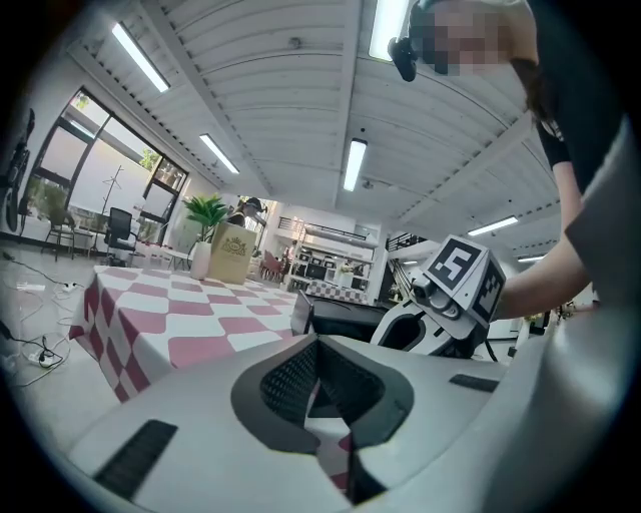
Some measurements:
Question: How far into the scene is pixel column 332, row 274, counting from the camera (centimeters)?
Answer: The camera is 270.8 centimeters from pixel column 332, row 274.

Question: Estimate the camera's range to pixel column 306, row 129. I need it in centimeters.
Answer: The camera is 194.3 centimeters from pixel column 306, row 129.

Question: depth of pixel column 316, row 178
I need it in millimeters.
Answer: Somewhere near 3252 millimeters.

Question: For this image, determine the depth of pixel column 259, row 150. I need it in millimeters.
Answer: Approximately 2609 millimeters.

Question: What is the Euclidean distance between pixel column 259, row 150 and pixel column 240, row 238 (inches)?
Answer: Around 120.7 inches.

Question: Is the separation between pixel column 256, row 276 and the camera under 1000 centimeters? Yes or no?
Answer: Yes.

